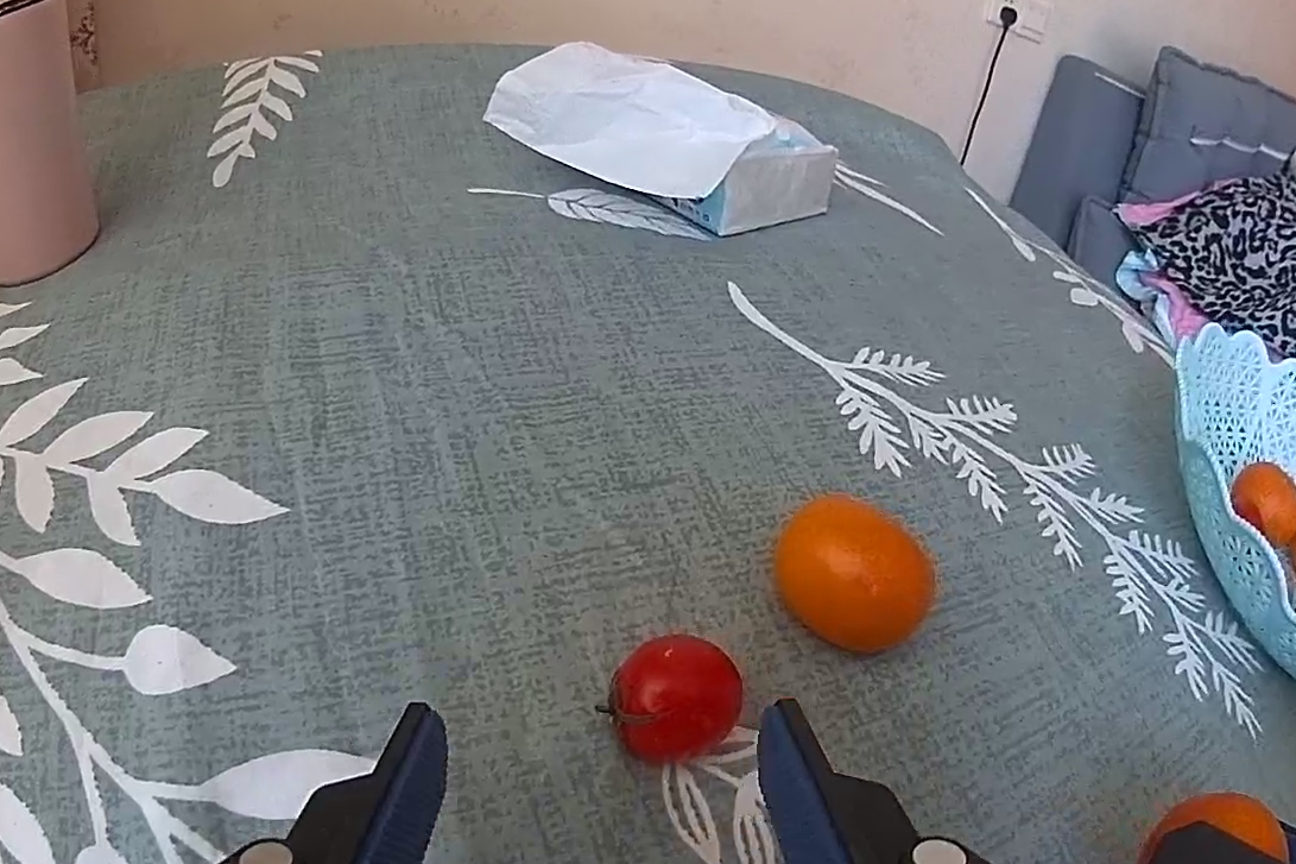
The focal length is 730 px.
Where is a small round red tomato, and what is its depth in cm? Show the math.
Location: (678, 687)
Edges: (621, 735), (731, 660)
Size in the image = sqrt((731 - 621)^2 + (735 - 660)^2) = 133 px
True size: about 2.7 cm
Distance from the camera = focal length * true size / size in the image = 730 * 2.7 / 133 = 14.8 cm
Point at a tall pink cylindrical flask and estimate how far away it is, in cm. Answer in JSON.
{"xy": [18, 177], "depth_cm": 20.9}
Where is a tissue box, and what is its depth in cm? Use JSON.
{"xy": [784, 171], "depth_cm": 31.2}
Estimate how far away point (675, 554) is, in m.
0.19
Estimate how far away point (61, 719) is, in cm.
13.1
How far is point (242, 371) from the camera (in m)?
0.21
